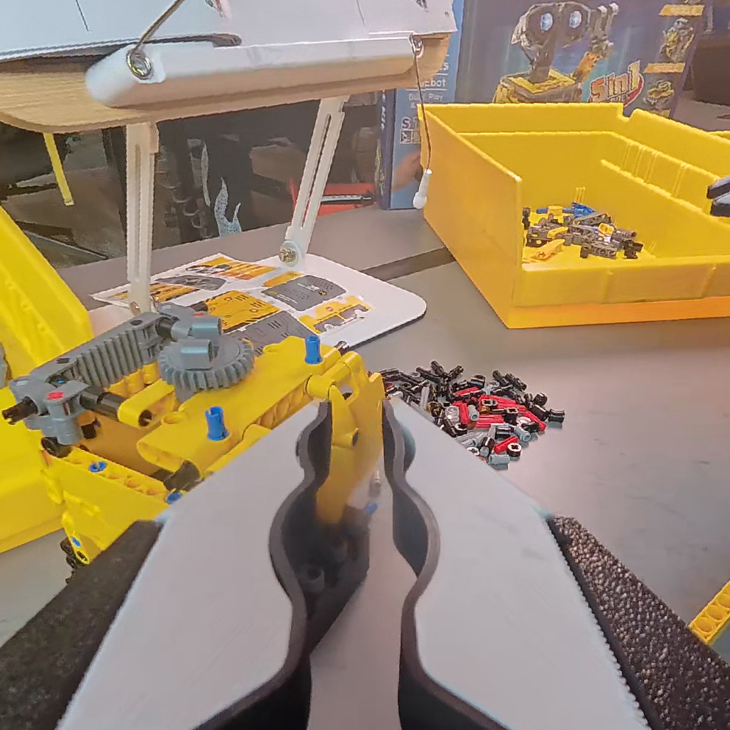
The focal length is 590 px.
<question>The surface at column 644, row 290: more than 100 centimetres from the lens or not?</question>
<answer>no</answer>
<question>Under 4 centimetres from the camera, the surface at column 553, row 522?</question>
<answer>no</answer>
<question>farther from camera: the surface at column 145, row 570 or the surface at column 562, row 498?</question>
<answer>the surface at column 562, row 498</answer>
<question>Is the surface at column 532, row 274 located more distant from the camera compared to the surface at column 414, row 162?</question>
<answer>no</answer>
